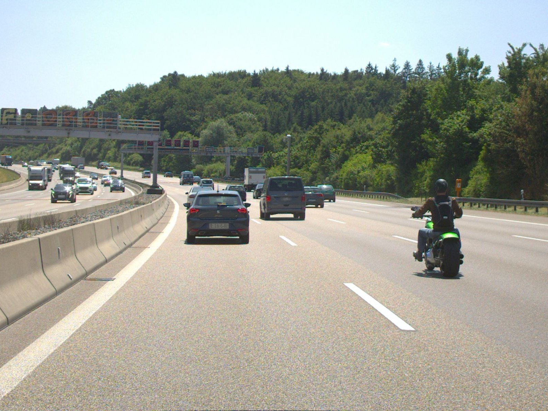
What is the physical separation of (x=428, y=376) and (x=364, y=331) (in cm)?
293

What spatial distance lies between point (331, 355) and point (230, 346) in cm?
110

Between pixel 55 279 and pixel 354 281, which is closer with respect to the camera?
pixel 55 279

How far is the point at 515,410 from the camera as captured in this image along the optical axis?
26.3 feet

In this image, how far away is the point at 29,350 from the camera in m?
10.7

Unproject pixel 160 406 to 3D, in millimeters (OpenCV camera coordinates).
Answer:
(-779, 1370, 8044)

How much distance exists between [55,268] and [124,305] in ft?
6.77

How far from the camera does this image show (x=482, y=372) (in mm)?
9581

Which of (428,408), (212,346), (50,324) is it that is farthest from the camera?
(50,324)

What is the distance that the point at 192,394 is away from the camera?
28.4 ft

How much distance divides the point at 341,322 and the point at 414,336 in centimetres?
134

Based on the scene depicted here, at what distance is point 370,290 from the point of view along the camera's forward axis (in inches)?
669

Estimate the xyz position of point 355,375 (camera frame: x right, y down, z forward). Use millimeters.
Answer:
(661, 1370, 9566)

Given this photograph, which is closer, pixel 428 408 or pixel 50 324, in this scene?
pixel 428 408

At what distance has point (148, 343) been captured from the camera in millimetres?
11338

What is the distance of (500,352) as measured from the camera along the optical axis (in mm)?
10840

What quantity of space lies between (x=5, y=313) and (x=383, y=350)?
4.11 meters

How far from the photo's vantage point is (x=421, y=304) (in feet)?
49.6

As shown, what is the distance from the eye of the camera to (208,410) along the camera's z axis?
8.00 meters

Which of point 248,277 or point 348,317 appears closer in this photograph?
point 348,317

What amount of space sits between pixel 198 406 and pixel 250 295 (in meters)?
8.06

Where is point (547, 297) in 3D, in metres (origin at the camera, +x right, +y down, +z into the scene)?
(3.71, 1.24, 16.03)

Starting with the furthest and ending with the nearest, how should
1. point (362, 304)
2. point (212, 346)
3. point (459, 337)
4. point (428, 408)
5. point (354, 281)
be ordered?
point (354, 281) > point (362, 304) > point (459, 337) > point (212, 346) > point (428, 408)
